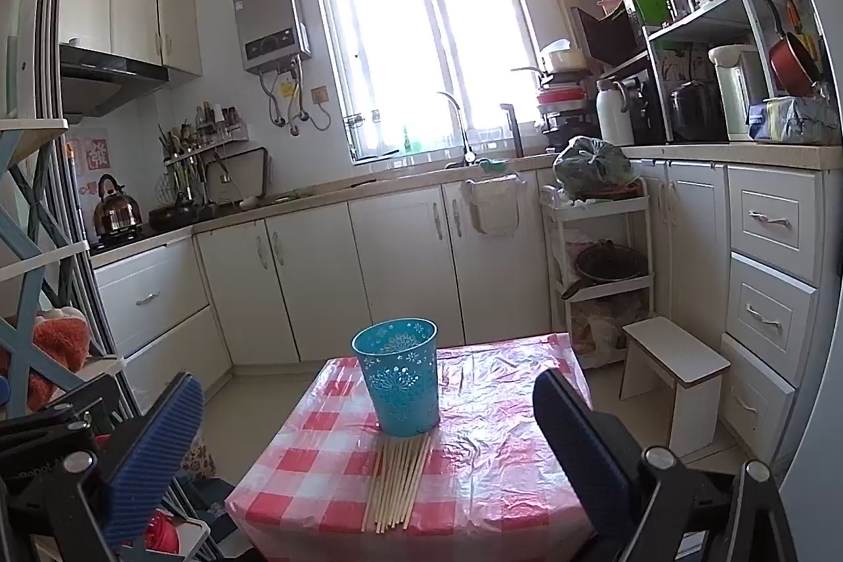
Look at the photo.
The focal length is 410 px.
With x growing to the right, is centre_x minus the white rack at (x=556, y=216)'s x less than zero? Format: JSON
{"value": "yes"}
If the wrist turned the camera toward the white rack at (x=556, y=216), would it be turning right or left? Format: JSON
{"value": "right"}
